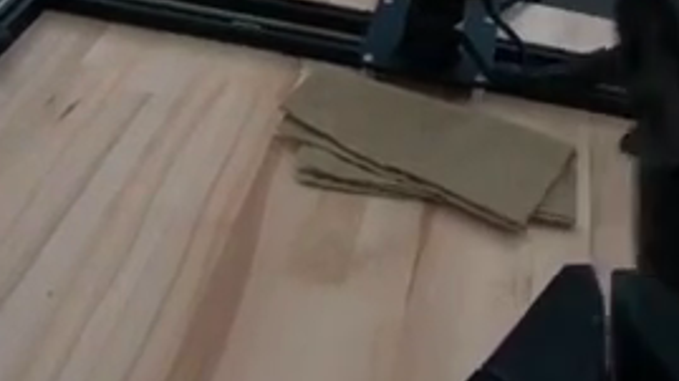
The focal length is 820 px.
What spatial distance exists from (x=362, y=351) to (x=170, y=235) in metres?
0.173

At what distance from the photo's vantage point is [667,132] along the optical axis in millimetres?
294

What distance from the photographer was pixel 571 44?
0.861 metres

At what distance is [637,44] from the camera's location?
31.8 centimetres

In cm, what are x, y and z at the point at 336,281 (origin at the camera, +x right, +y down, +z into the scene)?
(0.1, 6.7, 61.8)

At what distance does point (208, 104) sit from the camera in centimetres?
76.1

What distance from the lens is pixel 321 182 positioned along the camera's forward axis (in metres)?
0.694

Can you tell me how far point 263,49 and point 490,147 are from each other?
25.0 centimetres

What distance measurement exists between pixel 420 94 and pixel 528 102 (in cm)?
10.9

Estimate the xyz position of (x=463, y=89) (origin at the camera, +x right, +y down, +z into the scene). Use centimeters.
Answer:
(12.0, -9.8, 78.7)

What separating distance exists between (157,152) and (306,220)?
0.140m

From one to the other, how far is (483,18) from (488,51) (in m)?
0.052

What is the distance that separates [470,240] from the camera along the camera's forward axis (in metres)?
0.653

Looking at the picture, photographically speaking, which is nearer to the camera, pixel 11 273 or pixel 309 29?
pixel 11 273

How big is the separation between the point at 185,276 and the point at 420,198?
0.634 ft

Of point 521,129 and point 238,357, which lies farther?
point 521,129

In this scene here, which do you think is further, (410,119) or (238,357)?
(410,119)

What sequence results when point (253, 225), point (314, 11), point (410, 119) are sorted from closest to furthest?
point (253, 225), point (410, 119), point (314, 11)

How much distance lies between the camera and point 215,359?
56.7 cm

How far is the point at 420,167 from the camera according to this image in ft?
2.287

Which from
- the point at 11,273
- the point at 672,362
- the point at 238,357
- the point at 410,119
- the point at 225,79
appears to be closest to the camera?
the point at 672,362

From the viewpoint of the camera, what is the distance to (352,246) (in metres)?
0.644

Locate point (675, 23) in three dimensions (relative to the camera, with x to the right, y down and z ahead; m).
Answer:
(0.126, -0.063, 0.290)
